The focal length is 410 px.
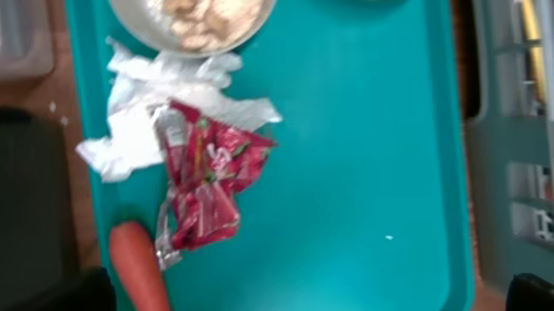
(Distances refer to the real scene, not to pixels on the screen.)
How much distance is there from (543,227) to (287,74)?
0.229 meters

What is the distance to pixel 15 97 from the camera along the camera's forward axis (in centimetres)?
33.9

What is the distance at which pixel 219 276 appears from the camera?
1.164 ft

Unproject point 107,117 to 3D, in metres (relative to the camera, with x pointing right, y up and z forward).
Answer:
(-0.127, 0.029, 0.320)

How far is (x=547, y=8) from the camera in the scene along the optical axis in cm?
25.2

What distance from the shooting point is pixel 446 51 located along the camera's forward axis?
1.106ft

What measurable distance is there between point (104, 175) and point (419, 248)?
268mm

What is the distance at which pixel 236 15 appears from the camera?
0.325m

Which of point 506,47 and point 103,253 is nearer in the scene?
point 506,47

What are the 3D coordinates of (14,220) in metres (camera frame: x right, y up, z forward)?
(-0.205, -0.051, 0.341)

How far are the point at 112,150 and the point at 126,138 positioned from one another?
0.016 metres

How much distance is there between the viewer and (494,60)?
30.6 centimetres

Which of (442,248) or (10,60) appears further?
(442,248)

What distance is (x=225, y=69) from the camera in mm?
324

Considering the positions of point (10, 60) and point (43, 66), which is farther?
point (43, 66)

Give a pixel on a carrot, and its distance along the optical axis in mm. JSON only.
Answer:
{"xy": [145, 293], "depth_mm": 331}

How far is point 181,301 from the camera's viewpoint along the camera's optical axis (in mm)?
355

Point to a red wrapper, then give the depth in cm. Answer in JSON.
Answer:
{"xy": [209, 173], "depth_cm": 29.0}

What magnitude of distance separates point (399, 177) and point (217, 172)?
0.534ft
